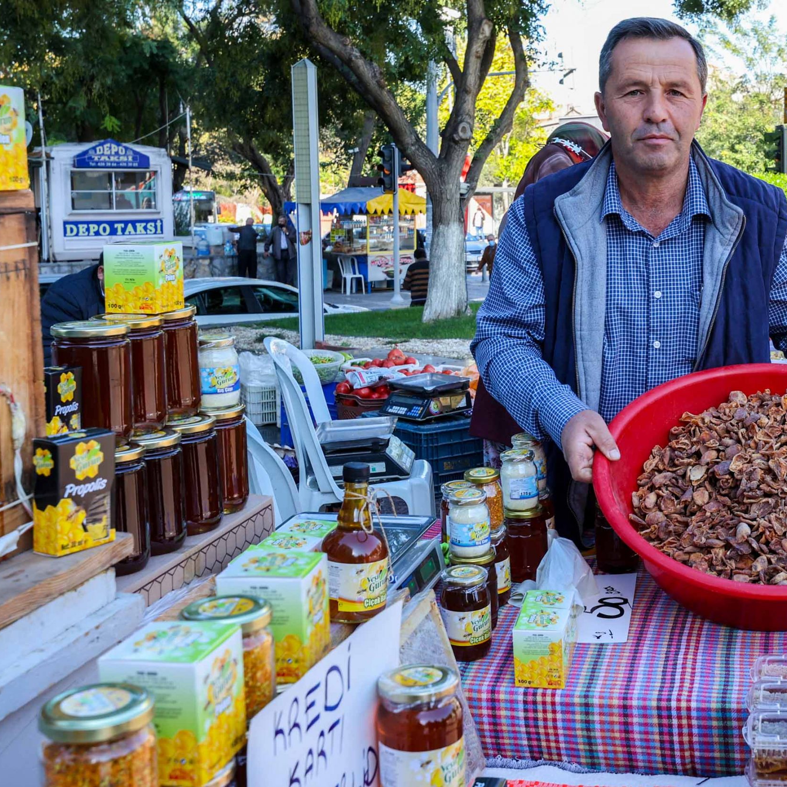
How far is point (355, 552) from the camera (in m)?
1.750
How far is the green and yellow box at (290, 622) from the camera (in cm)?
149.3
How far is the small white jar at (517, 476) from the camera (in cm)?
242.6
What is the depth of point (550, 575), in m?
2.398
